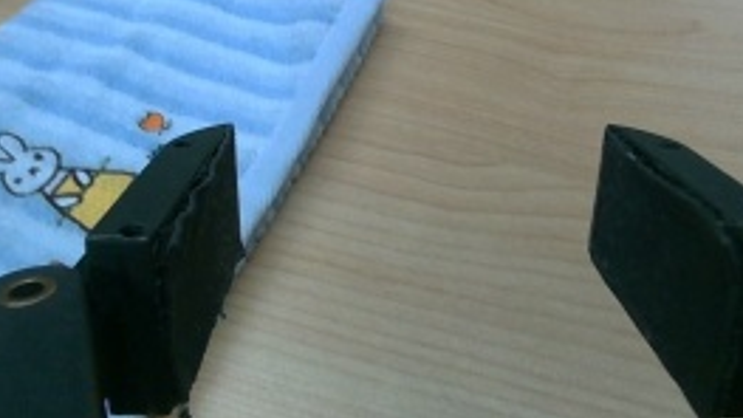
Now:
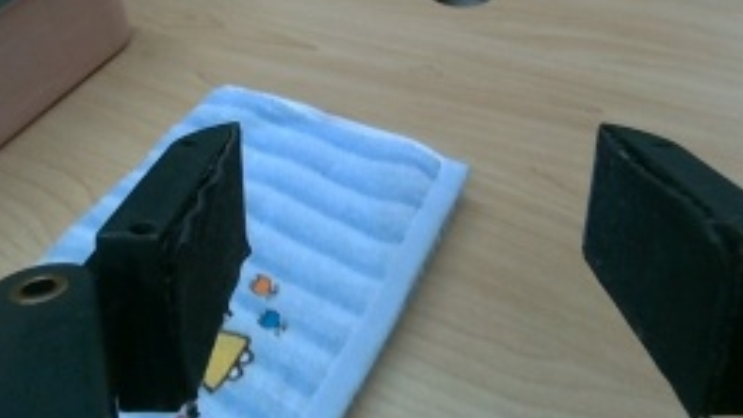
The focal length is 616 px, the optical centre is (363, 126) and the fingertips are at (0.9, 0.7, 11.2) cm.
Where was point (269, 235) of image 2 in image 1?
[162, 71]
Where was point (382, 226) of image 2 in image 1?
[291, 49]
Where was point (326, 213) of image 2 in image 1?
[227, 45]
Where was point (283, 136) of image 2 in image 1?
out of view
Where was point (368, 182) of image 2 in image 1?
[274, 9]
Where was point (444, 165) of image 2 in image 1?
out of view
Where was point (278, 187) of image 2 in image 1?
[170, 24]
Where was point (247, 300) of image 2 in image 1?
[134, 138]
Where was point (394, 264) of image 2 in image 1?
[305, 82]
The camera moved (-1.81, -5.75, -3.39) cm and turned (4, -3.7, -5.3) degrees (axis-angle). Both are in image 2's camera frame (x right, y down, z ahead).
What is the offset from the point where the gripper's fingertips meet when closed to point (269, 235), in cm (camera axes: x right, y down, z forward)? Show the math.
Match in image 1: (162, 71)
Lens distortion: small
Corrected for the turn = (162, 71) rotated by (-4, 3.7, 5.3) degrees = (210, 99)
Shift in y = 99 - 235 = -136 px
Pixels from centre = 99 - 126 = -27 px
Depth = (focal length · move down - pixels from centre · move ahead) / shift = (616 · (-5.75) - (-27) · (-3.39)) / (-136) = (-3542 - 91.53) / (-136) = -3633.53 / (-136) = 26.7 cm
Right of the camera = (x - centre x) · depth / focal length = (269 - 363) · 26.7 / 616 = -4.1 cm
Down from the camera = (y - centre y) · depth / focal length = (235 - 126) · 26.7 / 616 = 4.7 cm
Offset = (right, down, depth) - fingertips = (-4.1, 4.7, 26.7) - (0.9, 0.7, 11.2) = (-5.0, 4.0, 15.5) cm
If I closed now, would that point be between the fingertips? no
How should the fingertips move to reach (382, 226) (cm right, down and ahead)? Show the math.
Match in image 1: (291, 49)
Lens distortion: small
Corrected for the turn = (291, 49) rotated by (-4, 3.7, 5.3) degrees = (337, 88)
Shift in y = 88 - 226 = -138 px
Pixels from centre = 88 - 126 = -38 px
Depth = (focal length · move down - pixels from centre · move ahead) / shift = (616 · (-5.75) - (-38) · (-3.39)) / (-138) = (-3542 - 128.82) / (-138) = -3670.82 / (-138) = 26.6 cm
Right of the camera = (x - centre x) · depth / focal length = (382 - 363) · 26.6 / 616 = 0.8 cm
Down from the camera = (y - centre y) · depth / focal length = (226 - 126) · 26.6 / 616 = 4.3 cm
Offset = (right, down, depth) - fingertips = (0.8, 4.3, 26.6) - (0.9, 0.7, 11.2) = (-0.1, 3.6, 15.4) cm
If I closed now, would that point be between the fingertips? no
